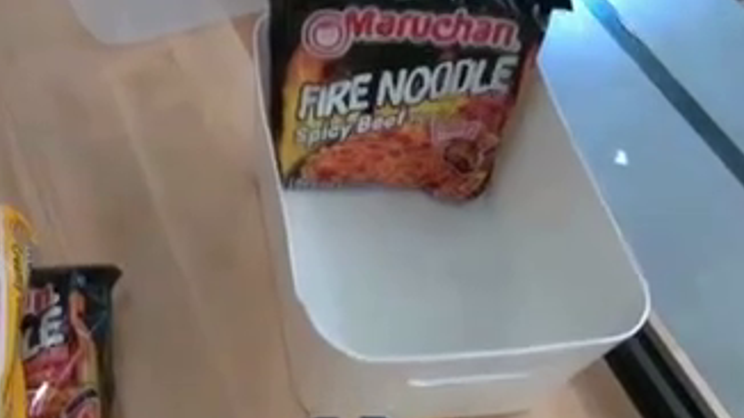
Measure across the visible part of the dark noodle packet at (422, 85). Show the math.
Physical size ≈ 12.0 cm
Edge pixels: (272, 65), (516, 98)
Size in pixels = √((516 - 272)² + (98 - 65)²) = 246 px
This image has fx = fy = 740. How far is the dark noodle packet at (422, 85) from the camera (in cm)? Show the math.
Depth = focal length · physical size / size in pixels = 740 · 12.0 / 246 = 36.1 cm
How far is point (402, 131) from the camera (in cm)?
37.3
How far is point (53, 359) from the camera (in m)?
0.298
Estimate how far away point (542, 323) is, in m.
0.365
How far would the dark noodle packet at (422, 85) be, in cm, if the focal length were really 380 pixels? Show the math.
Depth = focal length · physical size / size in pixels = 380 · 12.0 / 246 = 18.5 cm
